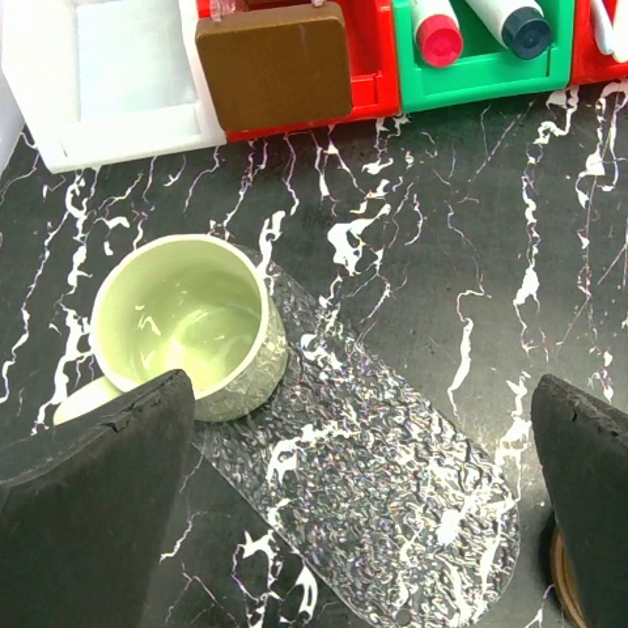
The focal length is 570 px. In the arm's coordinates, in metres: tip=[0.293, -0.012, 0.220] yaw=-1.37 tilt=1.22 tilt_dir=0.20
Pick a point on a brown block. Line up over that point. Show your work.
Brown block: pixel (275, 59)
Going straight down, the gripper lands at: (365, 463)
Error right in the picture: about -0.048 m
Error up in the picture: about 0.197 m
Picture right, in the arm's axes = (cos(yaw), sin(yaw)) = (cos(-1.37), sin(-1.37)) = (0.199, -0.980)
Picture up, in the arm's axes = (-sin(yaw), cos(yaw)) = (0.980, 0.199)
Move = error right * picture right + error up * picture up = -0.048 * (0.199, -0.980) + 0.197 * (0.980, 0.199) = (0.184, 0.086) m
Goal = tip + move = (0.293, -0.012) + (0.184, 0.086) = (0.477, 0.074) m
Distance to move = sqrt(0.184^2 + 0.086^2) = 0.203 m
Lined up already (within 0.02 m)? 0.203 >= 0.02, so no
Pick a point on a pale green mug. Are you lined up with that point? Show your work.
Pale green mug: pixel (186, 317)
Going straight down, the gripper lands at: (365, 463)
Error right in the picture: about -0.109 m
Error up in the picture: about 0.085 m
Picture right, in the arm's axes = (cos(yaw), sin(yaw)) = (cos(-1.37), sin(-1.37)) = (0.199, -0.980)
Picture up, in the arm's axes = (-sin(yaw), cos(yaw)) = (0.980, 0.199)
Move = error right * picture right + error up * picture up = -0.109 * (0.199, -0.980) + 0.085 * (0.980, 0.199) = (0.062, 0.124) m
Goal = tip + move = (0.293, -0.012) + (0.062, 0.124) = (0.355, 0.112) m
Distance to move = sqrt(0.062^2 + 0.124^2) = 0.139 m
Lined up (within 0.02 m)? 0.139 >= 0.02, so no
